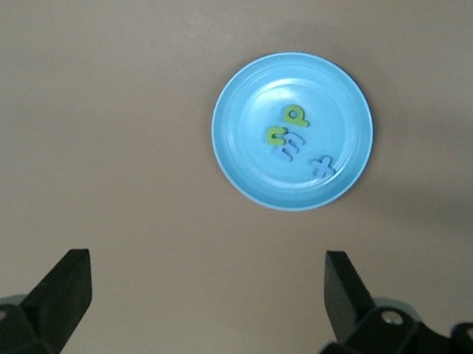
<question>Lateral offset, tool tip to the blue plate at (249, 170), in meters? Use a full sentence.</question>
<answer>Lining my fingers up with the blue plate at (249, 170) takes a sideways move of 0.032m right.</answer>
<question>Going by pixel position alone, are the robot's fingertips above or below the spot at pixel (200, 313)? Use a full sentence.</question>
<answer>In the photo, the robot's fingertips are above the spot at pixel (200, 313).</answer>
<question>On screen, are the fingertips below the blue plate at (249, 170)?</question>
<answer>Yes.</answer>
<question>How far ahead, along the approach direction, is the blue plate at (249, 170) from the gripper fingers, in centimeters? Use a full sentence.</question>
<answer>The forward offset of the blue plate at (249, 170) from the gripper's fingertips along the gripper's pointing direction is 36.1cm.</answer>
